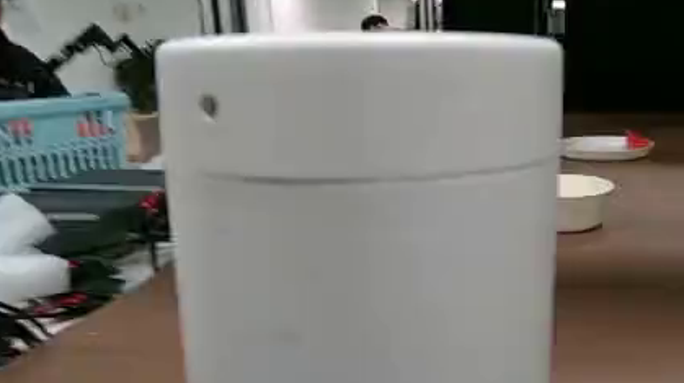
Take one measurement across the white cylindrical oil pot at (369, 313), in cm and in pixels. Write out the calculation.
True span ≈ 5.2 cm
Opposite edges: (180, 319), (552, 319)
Span in pixels = 552 − 180 = 372 px
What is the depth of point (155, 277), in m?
0.653
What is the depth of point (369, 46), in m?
0.069
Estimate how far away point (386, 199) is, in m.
0.072
